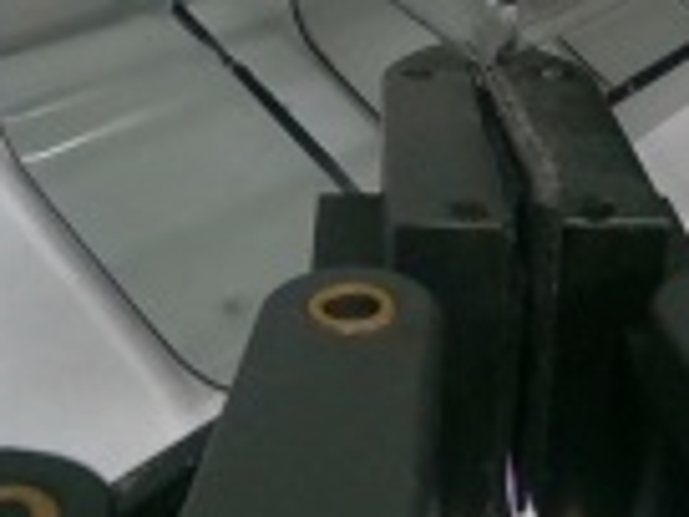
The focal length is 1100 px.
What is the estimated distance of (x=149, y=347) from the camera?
14.5 centimetres

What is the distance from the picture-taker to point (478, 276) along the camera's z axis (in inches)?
3.13

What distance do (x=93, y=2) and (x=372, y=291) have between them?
10.1 cm

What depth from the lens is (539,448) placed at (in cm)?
8.1

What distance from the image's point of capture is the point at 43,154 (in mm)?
153

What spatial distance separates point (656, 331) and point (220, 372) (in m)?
0.082

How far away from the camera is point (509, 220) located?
0.080 metres

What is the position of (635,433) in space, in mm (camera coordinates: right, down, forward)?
(20, 12, 79)

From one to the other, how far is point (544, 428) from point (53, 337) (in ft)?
0.258

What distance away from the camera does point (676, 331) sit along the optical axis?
71 millimetres

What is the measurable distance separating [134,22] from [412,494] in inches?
5.12

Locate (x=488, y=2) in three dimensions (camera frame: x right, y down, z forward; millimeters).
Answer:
(14, -24, 101)

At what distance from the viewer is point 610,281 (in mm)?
78

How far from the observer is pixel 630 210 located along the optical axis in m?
0.078

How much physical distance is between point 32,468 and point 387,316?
0.024m

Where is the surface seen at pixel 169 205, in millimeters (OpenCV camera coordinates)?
(-25, -8, 158)

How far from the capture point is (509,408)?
8.1cm
